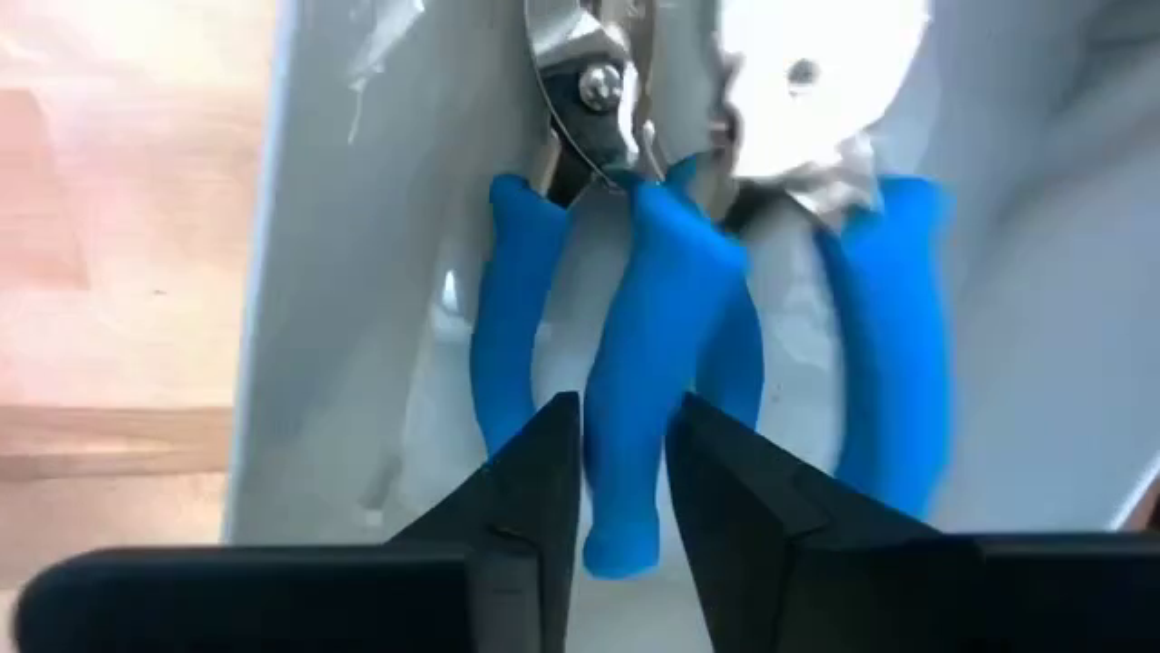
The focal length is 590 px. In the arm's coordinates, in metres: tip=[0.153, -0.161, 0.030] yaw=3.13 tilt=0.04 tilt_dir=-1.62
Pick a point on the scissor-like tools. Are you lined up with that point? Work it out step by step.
Scissor-like tools: at (698, 318)
Where the gripper would land: (632, 423)
Gap right in the image ≈ 0.008 m
Gap up in the image ≈ 0.024 m
Image right, in the arm's axes = (cos(yaw), sin(yaw)) = (cos(3.13), sin(3.13)) = (-1.000, 0.012)
Image up, in the arm's axes = (-sin(yaw), cos(yaw)) = (-0.012, -1.000)
Move = gap right × image right + gap up × image up = 0.008 × (-1.000, 0.012) + 0.024 × (-0.012, -1.000) = (-0.008, -0.024) m
Target = tip + move = (0.153, -0.161) + (-0.008, -0.024) = (0.145, -0.185) m
Distance to move = √((-0.008)² + (-0.024)²) = 0.025 m
Lined up (within 0.02 m)? 0.025 ≥ 0.02, so no
